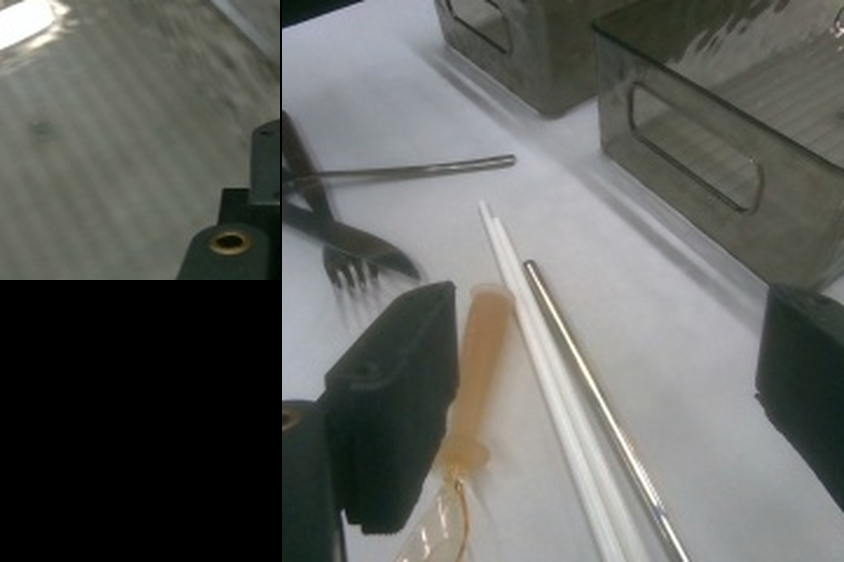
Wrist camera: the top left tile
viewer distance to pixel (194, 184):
231 mm
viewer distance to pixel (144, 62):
276 mm
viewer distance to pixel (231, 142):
239 mm
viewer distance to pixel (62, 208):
239 mm
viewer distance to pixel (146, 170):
240 mm
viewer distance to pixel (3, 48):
301 mm
